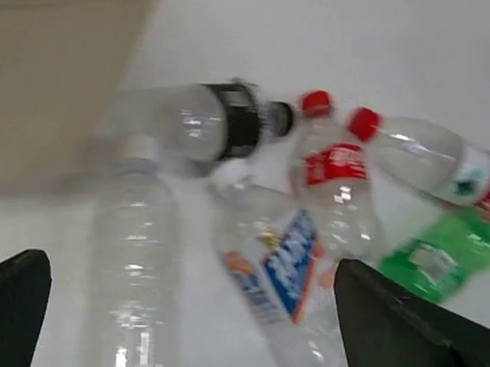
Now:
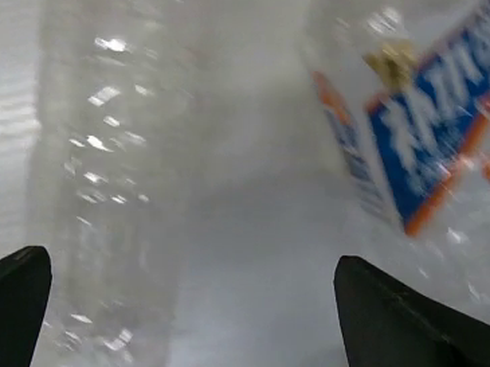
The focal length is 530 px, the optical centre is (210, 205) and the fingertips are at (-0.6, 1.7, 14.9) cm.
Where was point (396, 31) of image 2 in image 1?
[268, 224]
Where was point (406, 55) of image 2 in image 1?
[274, 234]
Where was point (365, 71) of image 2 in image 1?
[257, 244]
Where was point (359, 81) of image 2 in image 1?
[255, 249]
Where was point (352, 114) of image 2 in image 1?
[254, 266]
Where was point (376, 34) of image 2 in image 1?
[259, 227]
